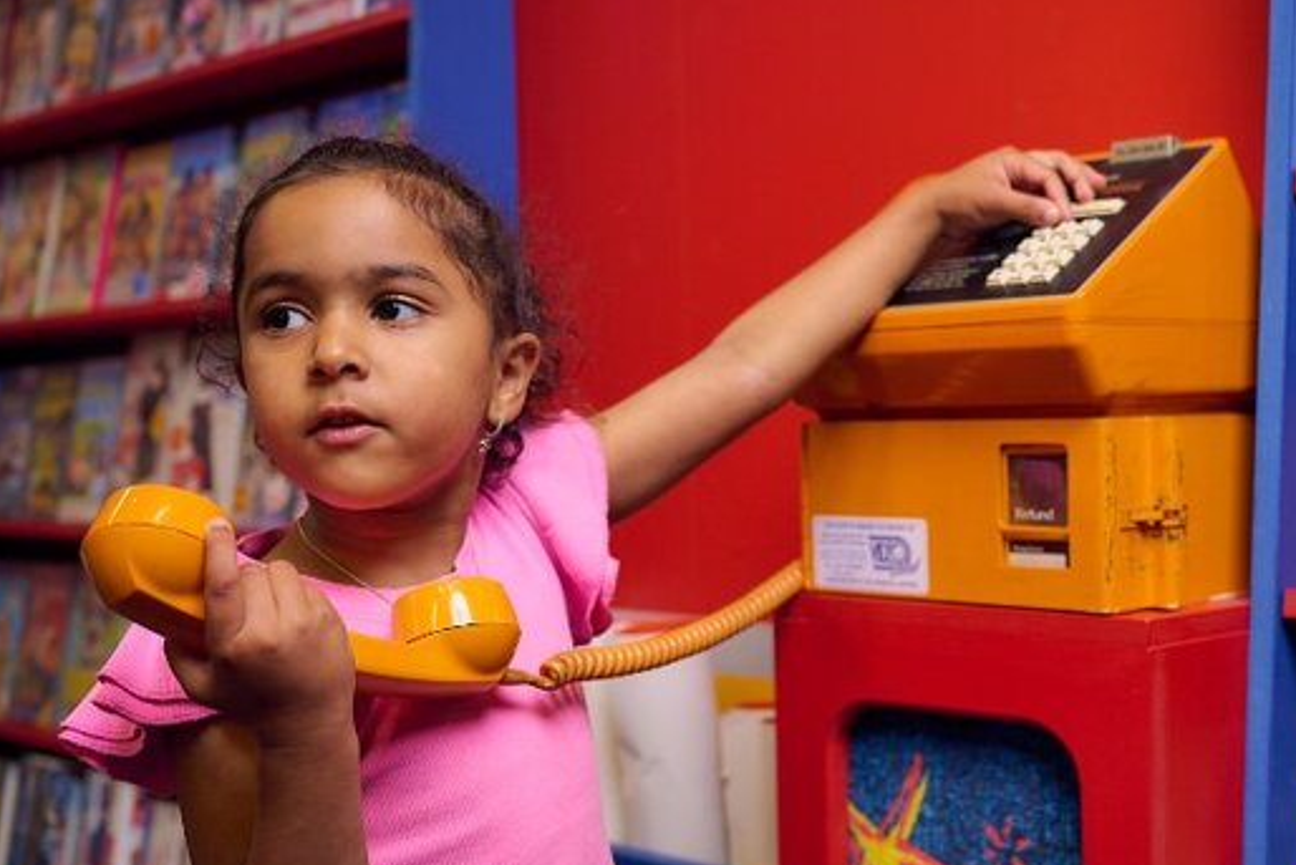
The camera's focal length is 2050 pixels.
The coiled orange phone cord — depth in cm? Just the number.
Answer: 112.5
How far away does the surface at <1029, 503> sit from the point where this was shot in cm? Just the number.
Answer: 111.1
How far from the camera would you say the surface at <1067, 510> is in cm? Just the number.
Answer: 108.9
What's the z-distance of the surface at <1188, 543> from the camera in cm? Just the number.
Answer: 111.5
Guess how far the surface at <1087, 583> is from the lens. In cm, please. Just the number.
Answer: 108.2
